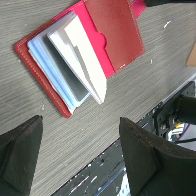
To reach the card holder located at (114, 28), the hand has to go right.
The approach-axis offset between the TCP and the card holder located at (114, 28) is 0.139 m.
